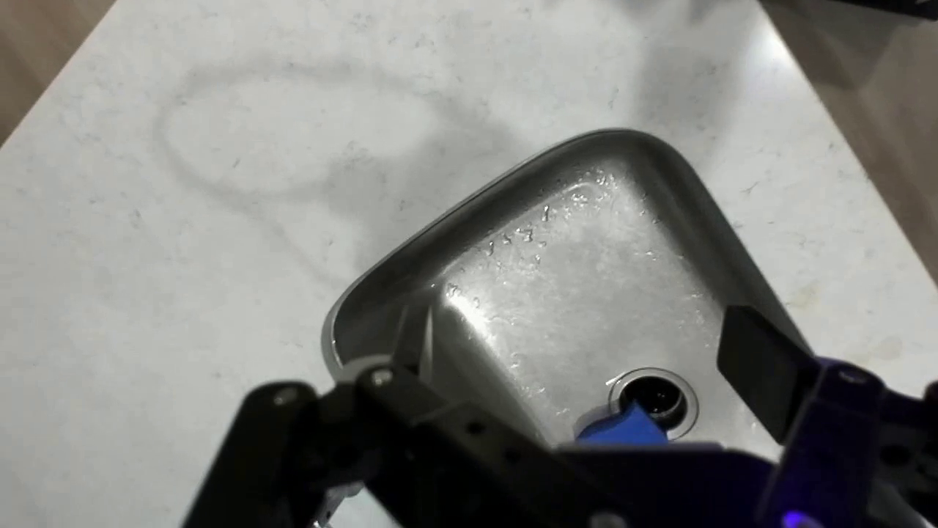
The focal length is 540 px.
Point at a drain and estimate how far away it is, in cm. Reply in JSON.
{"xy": [653, 387], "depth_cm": 75.1}
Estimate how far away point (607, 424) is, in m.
0.77
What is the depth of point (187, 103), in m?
0.53
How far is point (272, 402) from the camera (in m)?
0.10
